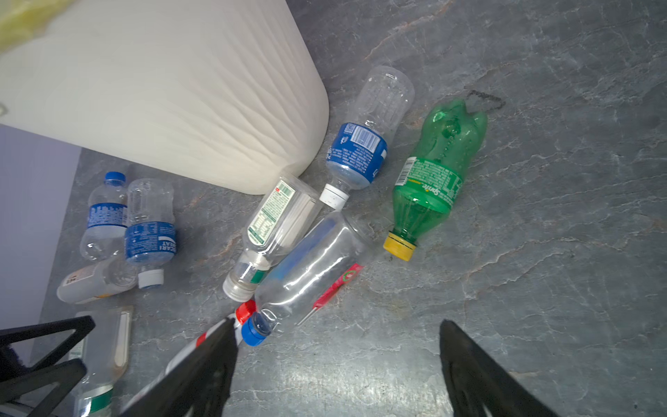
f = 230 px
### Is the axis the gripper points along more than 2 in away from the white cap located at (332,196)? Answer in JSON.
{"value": false}

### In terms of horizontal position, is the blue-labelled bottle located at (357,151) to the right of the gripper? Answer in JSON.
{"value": true}

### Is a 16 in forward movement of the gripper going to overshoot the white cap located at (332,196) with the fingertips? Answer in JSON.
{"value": true}

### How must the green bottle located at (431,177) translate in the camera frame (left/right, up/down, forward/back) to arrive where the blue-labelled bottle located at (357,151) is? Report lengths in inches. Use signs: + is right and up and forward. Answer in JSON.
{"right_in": -2.6, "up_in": 1.2, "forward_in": 1.3}

